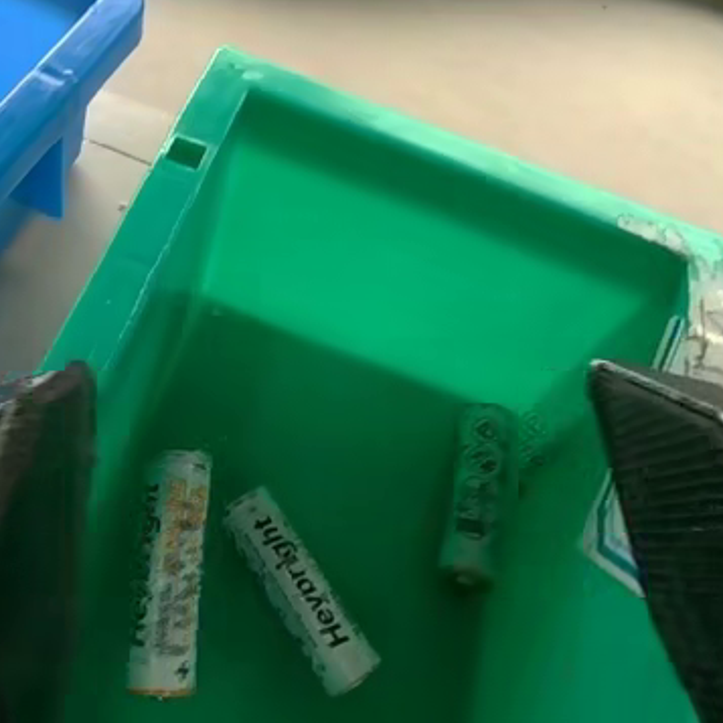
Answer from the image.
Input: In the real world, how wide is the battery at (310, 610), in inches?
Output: roughly 0.5 in
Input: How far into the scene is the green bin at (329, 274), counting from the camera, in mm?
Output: roughly 211 mm
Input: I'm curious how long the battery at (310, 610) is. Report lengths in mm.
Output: roughly 49 mm
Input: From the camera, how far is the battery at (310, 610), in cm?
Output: roughly 18.4 cm
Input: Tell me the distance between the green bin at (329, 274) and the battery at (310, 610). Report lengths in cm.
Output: roughly 8.3 cm
